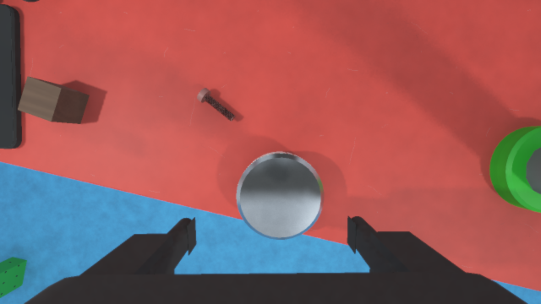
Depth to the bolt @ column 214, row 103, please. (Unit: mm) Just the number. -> 236
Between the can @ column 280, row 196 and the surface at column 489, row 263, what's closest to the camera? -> can @ column 280, row 196
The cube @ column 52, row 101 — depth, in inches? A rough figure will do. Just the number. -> 8
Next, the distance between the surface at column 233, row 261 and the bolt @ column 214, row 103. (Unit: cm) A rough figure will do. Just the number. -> 113
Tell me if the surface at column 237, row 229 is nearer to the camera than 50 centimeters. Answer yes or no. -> No
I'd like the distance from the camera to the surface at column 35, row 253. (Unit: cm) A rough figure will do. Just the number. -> 118
